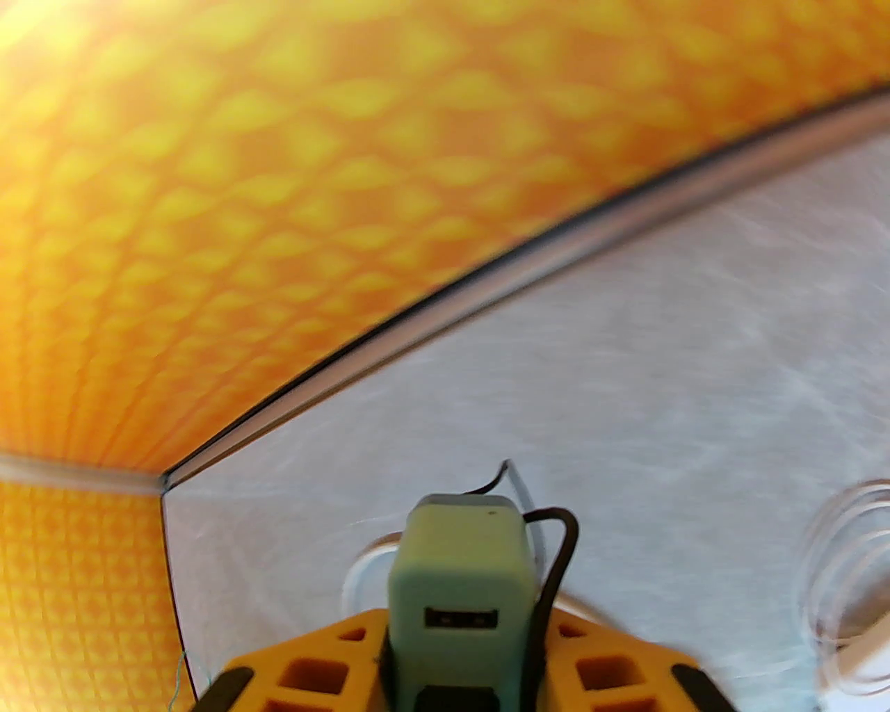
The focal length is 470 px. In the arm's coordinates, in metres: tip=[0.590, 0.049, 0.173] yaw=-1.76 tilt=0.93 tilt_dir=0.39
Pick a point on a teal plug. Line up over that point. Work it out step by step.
Teal plug: at (462, 579)
Going straight down, the gripper lands at: (646, 539)
Error right in the image ≈ 0.014 m (measured parallel to the ground, though from here the point appears left of the landing spot)
Error up in the image ≈ 0.012 m (measured parallel to the ground, though from here the point appears below the landing spot)
Image right, in the arm's axes = (cos(yaw), sin(yaw)) = (cos(-1.76), sin(-1.76)) = (-0.188, -0.982)
Image up, in the arm's axes = (-sin(yaw), cos(yaw)) = (0.982, -0.188)
Move = error right × image right + error up × image up = 0.014 × (-0.188, -0.982) + 0.012 × (0.982, -0.188) = (0.009, -0.016) m
Goal = tip + move = (0.590, 0.049) + (0.009, -0.016) = (0.599, 0.033) m
Distance to move = √(0.009² + (-0.016)²) = 0.018 m
Lined up before moving (within 0.02 m)? 0.018 < 0.02, so yes
